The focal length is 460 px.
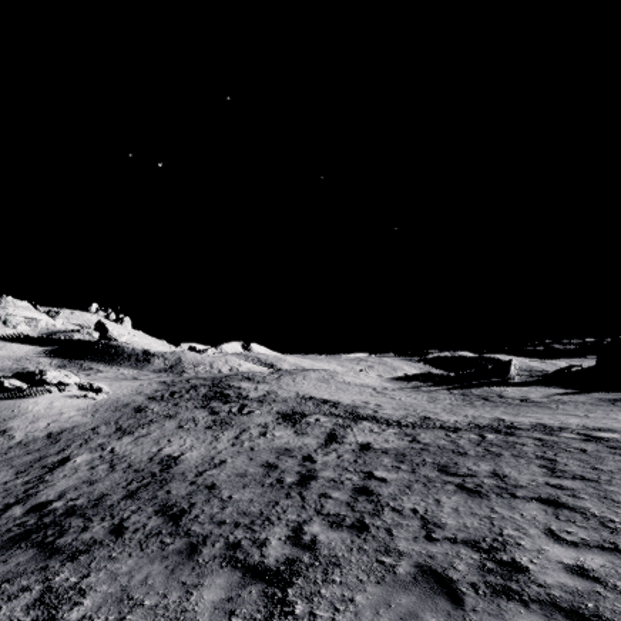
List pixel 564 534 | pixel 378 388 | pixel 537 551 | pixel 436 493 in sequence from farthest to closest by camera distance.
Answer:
pixel 378 388 → pixel 436 493 → pixel 564 534 → pixel 537 551

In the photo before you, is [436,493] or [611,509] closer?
[611,509]

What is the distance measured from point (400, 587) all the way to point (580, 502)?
4.92 m

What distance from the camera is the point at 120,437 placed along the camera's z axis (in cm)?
1991

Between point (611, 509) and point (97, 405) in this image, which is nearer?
point (611, 509)

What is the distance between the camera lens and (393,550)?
6.73 m

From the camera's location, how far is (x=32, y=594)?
6.58 meters

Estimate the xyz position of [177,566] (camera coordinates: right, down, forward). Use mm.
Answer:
(-2049, 4039, 6997)

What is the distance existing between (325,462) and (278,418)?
9739 mm

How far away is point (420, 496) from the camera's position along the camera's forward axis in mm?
9327

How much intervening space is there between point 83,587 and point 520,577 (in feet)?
20.3

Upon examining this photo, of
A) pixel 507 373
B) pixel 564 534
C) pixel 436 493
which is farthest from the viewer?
pixel 507 373

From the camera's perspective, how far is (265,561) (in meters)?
6.80

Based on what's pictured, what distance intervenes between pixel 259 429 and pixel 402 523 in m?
13.0

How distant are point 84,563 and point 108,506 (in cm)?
358

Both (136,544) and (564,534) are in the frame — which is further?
(136,544)

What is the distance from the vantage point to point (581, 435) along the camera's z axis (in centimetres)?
1548

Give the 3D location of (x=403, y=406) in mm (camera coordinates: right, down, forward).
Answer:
(5871, 6114, 27259)

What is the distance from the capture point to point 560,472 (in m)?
10.4

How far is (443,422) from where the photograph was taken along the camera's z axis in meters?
20.8

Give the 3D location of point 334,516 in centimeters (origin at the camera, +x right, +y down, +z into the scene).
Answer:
(49, 409, 858)

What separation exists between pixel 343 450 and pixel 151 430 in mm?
10314

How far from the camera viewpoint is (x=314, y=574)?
6194mm
